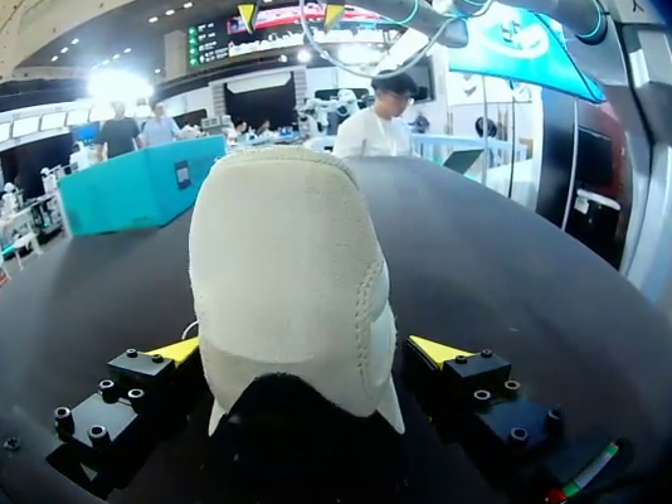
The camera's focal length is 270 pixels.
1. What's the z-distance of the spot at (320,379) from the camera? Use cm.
about 6 cm
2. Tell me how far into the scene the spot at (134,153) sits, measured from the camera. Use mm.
about 317 mm
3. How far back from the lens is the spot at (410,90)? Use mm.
about 1092 mm
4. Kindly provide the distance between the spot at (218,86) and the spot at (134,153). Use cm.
about 592 cm
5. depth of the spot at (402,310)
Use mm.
about 189 mm
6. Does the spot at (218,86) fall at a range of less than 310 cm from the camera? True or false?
false
